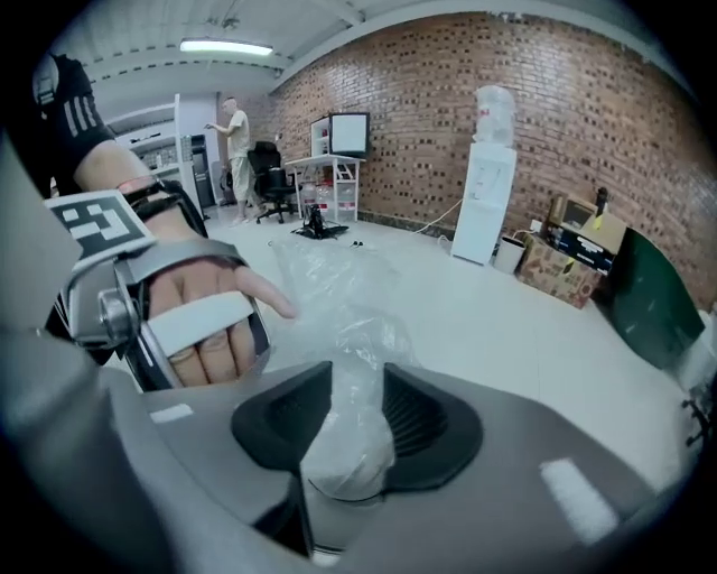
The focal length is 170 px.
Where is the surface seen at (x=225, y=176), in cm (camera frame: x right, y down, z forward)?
(-419.0, -329.0, 400.3)

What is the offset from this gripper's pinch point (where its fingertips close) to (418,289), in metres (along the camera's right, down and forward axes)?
(0.319, -0.006, 0.743)

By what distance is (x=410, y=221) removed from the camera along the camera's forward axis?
1.711 m

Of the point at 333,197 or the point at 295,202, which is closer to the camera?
the point at 333,197

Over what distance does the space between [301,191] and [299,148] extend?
902 mm

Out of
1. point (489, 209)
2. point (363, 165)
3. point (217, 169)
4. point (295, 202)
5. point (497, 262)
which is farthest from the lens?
point (217, 169)

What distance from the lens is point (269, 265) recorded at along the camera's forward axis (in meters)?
1.063

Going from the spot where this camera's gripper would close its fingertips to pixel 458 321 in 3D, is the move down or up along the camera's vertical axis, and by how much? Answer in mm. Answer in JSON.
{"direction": "down", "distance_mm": 123}

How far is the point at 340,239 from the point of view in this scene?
1.463 meters

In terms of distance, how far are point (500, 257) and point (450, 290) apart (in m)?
0.633

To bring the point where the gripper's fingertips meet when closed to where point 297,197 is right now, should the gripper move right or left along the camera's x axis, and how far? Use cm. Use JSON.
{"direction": "left", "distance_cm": 81.7}

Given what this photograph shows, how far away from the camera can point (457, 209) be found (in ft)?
4.509

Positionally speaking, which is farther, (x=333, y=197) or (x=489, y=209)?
(x=333, y=197)

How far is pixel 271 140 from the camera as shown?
254.9 centimetres

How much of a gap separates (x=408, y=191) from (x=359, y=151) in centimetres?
65.2

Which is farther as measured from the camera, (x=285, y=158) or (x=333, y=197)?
(x=285, y=158)

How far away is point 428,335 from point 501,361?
0.985 feet

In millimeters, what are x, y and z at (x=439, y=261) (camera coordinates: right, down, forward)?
(585, -136, 1142)

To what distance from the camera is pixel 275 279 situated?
2.995 feet

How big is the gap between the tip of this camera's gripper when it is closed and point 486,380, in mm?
604

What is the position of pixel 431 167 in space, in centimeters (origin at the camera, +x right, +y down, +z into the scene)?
(69.5, -107.1, 135.0)

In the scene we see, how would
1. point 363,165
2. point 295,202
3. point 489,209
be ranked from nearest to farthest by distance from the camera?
1. point 489,209
2. point 363,165
3. point 295,202

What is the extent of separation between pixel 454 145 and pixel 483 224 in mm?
819

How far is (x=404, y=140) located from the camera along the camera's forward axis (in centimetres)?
136.5

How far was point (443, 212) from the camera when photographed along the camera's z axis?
1479mm

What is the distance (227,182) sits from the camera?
4.077 metres

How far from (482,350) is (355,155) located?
1945mm
